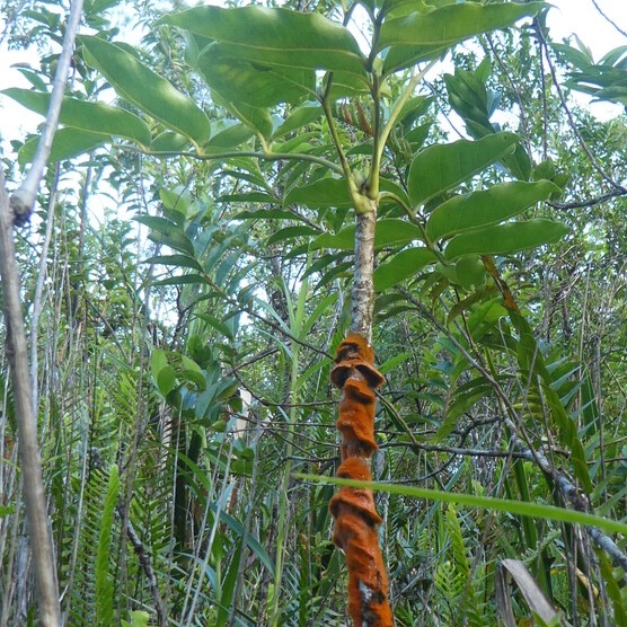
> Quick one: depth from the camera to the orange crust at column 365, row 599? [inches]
I'd estimate 26.8 in.
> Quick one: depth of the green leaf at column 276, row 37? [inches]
I'd estimate 28.7 in.
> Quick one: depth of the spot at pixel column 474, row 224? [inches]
I'd estimate 33.4 in.
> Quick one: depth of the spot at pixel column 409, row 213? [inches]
I'd estimate 34.1 in.
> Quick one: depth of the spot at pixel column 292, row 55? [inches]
I'd estimate 29.3 in.
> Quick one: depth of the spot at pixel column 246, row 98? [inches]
I'd estimate 31.5 in.
